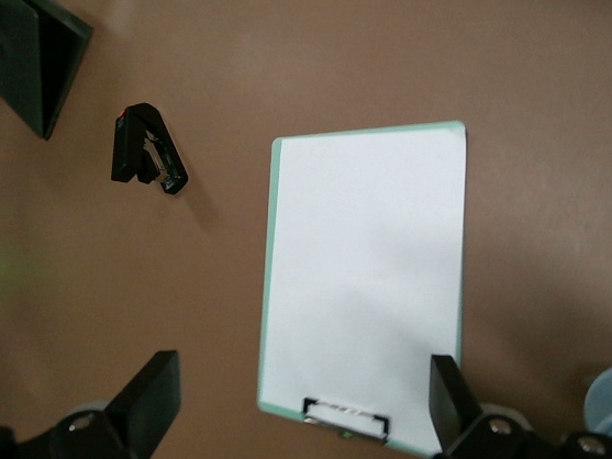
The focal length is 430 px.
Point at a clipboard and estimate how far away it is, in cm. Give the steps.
Position in the image: (362, 287)
Endpoints: (355, 433), (372, 130)
Size in pixels = sqrt((372 - 355)**2 + (433 - 130)**2) = 303 px
Physical size ~ 30.1 cm
Depth = focal length * physical size / size in pixels = 430 * 30.1 / 303 = 42.7 cm
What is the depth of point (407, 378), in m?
0.40
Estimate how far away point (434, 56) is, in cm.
41.5
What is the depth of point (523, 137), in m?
0.37
